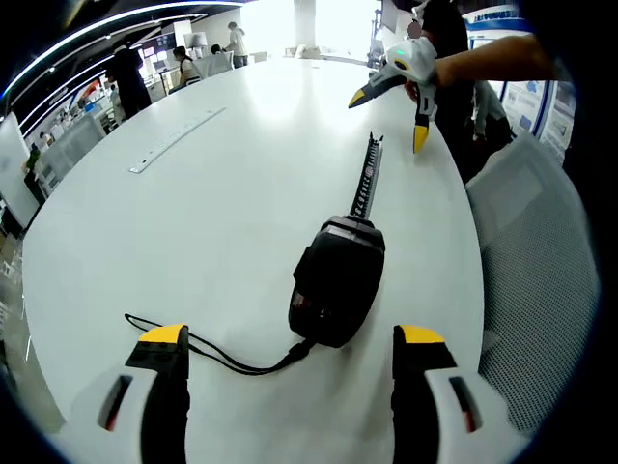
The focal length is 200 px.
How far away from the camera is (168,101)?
0.598 m

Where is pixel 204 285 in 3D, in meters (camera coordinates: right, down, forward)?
(-0.089, 0.048, 0.175)

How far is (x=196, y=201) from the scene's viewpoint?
0.238 metres

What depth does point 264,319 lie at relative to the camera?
0.160 metres

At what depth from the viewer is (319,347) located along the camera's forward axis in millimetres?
147

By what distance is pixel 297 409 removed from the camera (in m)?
0.115

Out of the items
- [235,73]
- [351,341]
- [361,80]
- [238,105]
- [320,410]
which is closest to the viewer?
[320,410]

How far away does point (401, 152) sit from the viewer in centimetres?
32.6

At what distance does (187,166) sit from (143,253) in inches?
6.43

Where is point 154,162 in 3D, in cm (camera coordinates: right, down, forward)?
(-27.8, -13.9, 30.3)

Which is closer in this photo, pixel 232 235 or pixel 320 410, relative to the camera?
pixel 320 410

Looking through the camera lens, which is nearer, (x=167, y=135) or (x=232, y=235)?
(x=232, y=235)

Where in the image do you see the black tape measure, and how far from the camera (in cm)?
(339,280), 9.9 cm

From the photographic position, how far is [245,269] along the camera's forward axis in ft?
0.612

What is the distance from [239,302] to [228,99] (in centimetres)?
60.6

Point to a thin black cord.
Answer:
[212, 356]

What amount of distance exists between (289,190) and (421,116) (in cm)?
25.8

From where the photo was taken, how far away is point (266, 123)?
372mm

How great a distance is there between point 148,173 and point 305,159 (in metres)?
0.282
